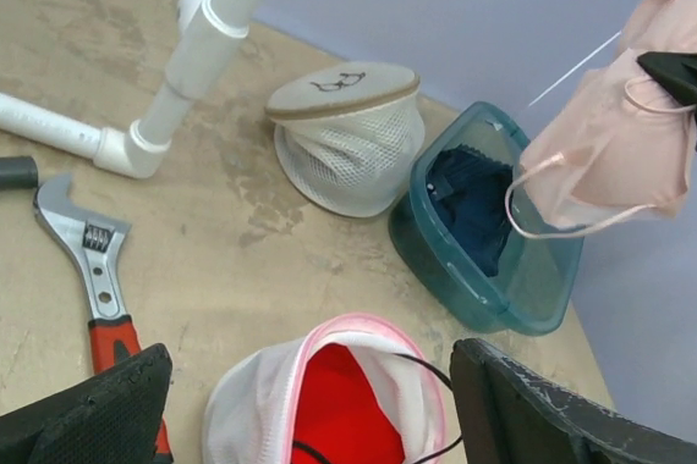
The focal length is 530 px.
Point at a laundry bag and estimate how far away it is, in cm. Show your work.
Position in the image: (325, 446)
Opposite edges: (203, 432), (445, 432)
Span in pixels = 445 - 203 = 242 px
Real span ≈ 17.0 cm
Depth = focal length · real span / span in pixels = 530 · 17.0 / 242 = 37.2 cm
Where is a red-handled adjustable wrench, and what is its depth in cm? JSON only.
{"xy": [88, 232], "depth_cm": 38.5}
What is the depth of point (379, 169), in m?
0.52
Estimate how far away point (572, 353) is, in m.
0.75
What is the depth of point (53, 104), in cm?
43.1
